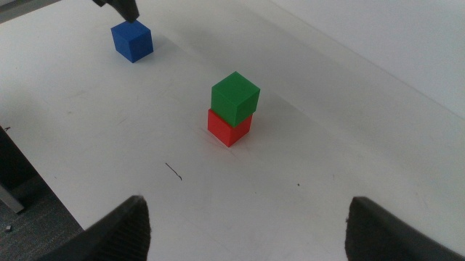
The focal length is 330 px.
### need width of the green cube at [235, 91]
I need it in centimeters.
6.7

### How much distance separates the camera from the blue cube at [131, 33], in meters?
0.580

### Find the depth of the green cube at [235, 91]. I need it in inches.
17.9

